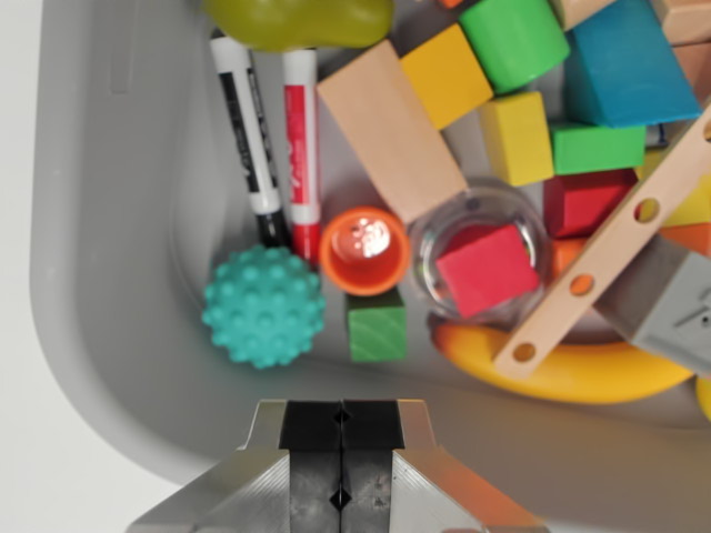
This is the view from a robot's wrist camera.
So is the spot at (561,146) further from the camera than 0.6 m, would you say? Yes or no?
No.
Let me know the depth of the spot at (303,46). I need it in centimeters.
Around 27.3 cm.
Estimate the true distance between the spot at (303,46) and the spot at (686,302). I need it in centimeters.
Around 22.8 cm.
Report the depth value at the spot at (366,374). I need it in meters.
Around 0.360 m.
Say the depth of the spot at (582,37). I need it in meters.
Around 0.293 m.
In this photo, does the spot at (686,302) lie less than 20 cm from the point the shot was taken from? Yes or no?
No.
